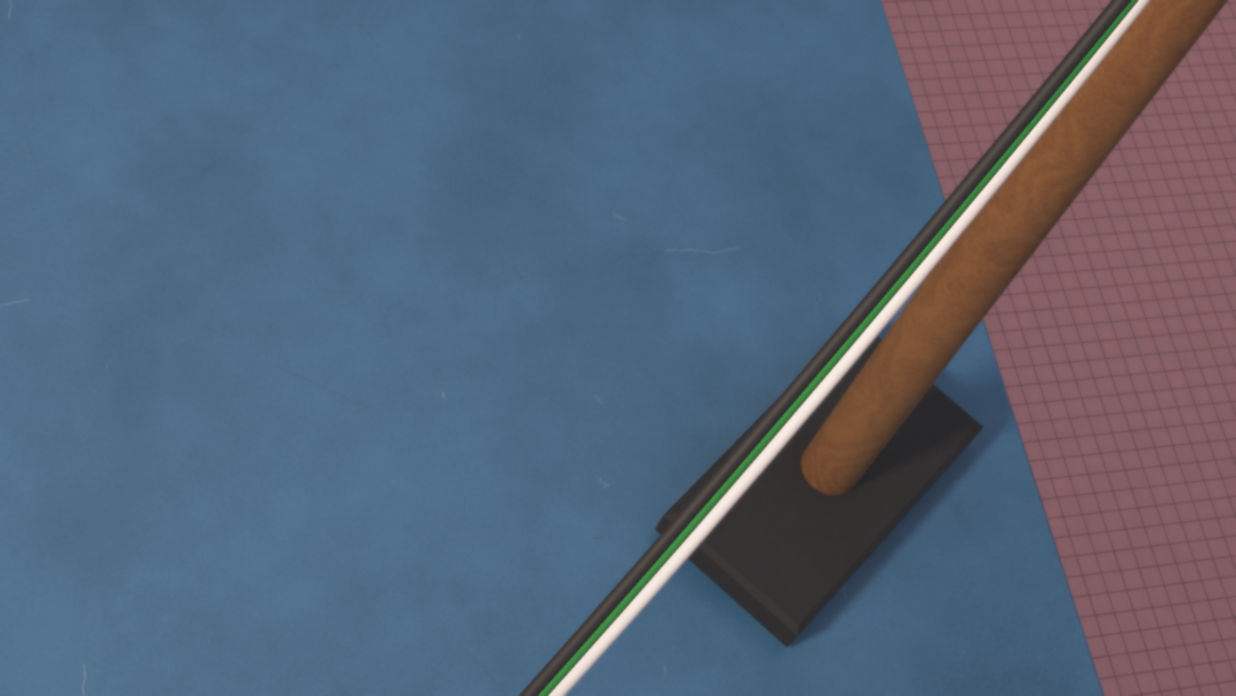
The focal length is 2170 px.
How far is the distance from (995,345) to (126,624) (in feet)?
3.228

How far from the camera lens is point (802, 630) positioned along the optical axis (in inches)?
26.73

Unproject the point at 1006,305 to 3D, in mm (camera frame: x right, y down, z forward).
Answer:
(278, -31, 1552)

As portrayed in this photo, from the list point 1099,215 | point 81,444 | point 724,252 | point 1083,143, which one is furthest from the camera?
point 1099,215

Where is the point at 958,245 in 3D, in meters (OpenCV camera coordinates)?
(0.091, -0.027, 0.583)

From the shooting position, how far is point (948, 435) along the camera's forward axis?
723 millimetres

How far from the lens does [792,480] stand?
0.701 metres

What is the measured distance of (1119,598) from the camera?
4.788 feet

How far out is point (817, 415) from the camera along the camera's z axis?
2.346 feet

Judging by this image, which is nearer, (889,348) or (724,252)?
(889,348)

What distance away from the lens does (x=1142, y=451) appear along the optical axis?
4.985 feet

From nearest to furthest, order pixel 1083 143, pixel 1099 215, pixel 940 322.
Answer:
1. pixel 1083 143
2. pixel 940 322
3. pixel 1099 215

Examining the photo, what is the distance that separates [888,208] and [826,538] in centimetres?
14.4

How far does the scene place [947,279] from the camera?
592mm

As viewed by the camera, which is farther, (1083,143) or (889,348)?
(889,348)

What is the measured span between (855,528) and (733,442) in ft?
0.170

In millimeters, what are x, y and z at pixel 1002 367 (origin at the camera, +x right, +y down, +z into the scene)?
(270, 14, 1526)

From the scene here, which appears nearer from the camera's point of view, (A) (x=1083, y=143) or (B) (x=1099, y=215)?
(A) (x=1083, y=143)

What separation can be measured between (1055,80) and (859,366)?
32.8 cm

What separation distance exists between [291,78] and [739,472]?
0.354 metres

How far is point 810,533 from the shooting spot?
69.4 cm

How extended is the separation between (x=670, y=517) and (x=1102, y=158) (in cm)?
21.0

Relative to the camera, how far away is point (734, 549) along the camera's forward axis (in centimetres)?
68.5
